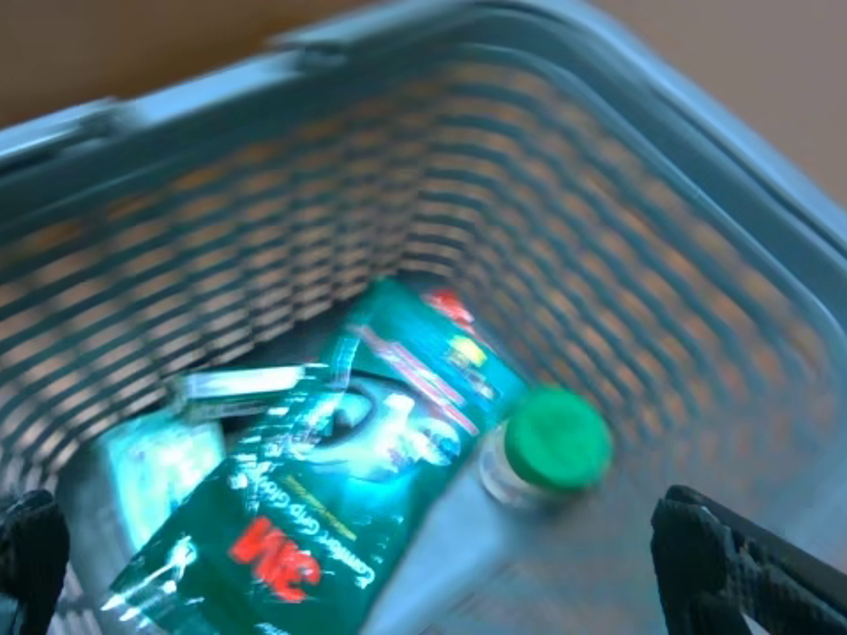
Q: Looking at the image, is the grey basket at 464,147 to the left or to the right of the gripper's fingertips?
A: right
Q: Would the gripper fingertips overshoot the bottle given a forward move of 100 millimeters? (Y/N)
A: N
Q: which way to slide the bottle so it lines up with the gripper, left or right in the photo?
A: left
Q: To get the bottle to the grey basket at 464,147, which way does it have to go in the frame: down or up?
A: up
